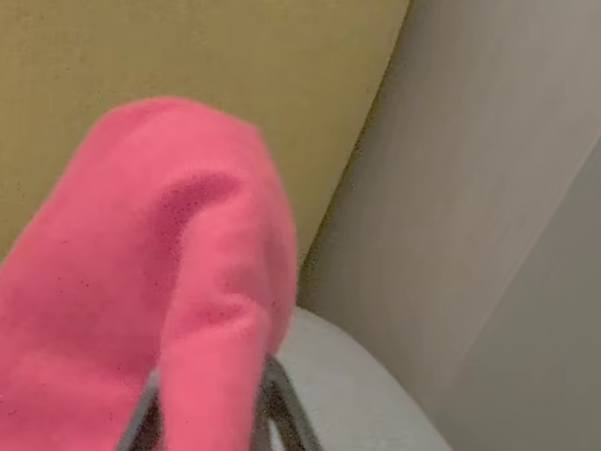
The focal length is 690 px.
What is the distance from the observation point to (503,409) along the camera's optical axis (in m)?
0.452

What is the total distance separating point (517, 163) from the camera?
437 mm

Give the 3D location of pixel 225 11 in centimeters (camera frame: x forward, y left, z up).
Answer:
(40.8, 4.4, 11.9)

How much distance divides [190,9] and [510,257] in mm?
233

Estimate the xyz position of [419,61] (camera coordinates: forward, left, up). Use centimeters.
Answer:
(52.0, -8.1, 11.3)

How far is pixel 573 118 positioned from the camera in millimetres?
409

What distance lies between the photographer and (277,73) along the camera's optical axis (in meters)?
0.439

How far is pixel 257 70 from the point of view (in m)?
0.433

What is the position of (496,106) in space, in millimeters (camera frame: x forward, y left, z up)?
(458, -118, 71)

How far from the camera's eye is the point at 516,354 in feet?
1.413

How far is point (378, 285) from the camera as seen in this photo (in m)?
0.531

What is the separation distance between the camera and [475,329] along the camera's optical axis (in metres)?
0.439

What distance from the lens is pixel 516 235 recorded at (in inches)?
16.86
